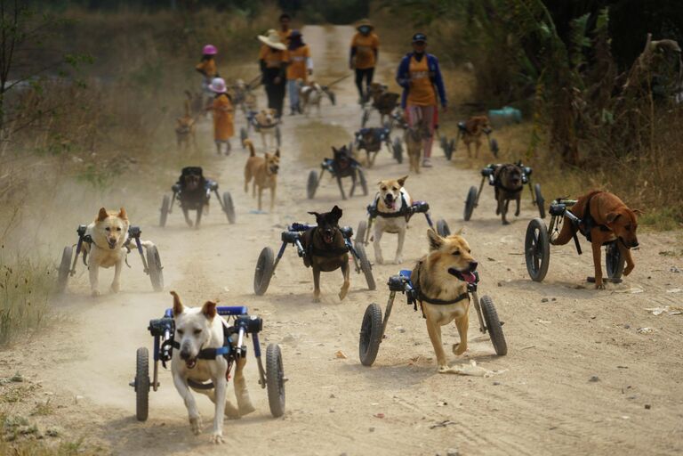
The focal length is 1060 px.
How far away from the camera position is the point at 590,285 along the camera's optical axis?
480 inches

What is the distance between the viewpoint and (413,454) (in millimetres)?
6949

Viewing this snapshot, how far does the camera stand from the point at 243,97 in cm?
3312

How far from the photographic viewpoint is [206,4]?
55.5 m

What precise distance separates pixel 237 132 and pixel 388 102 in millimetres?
5068

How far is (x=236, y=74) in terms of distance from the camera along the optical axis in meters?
40.0

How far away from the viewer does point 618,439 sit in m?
6.97

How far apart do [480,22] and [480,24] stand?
11cm

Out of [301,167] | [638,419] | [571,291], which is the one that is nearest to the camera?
[638,419]

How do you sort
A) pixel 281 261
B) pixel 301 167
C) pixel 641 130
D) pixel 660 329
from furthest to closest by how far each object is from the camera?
1. pixel 301 167
2. pixel 641 130
3. pixel 281 261
4. pixel 660 329

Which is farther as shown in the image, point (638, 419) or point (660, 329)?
point (660, 329)

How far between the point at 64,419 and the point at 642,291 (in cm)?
665

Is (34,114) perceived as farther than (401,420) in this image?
Yes

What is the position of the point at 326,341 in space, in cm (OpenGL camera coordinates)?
(-14, -111, -1034)

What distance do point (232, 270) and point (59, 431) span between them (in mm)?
6141

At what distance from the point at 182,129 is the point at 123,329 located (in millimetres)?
15267

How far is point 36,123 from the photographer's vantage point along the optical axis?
1934 cm

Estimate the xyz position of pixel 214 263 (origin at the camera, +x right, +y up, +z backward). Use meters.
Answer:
(-1.70, -0.47, -14.20)

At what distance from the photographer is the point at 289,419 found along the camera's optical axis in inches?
307

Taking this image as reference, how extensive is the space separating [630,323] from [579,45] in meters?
10.2

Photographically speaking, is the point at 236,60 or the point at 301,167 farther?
the point at 236,60

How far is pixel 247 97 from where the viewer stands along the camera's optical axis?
33.1 metres

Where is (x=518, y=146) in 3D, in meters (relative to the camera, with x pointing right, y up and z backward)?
(3.94, 1.82, -23.64)
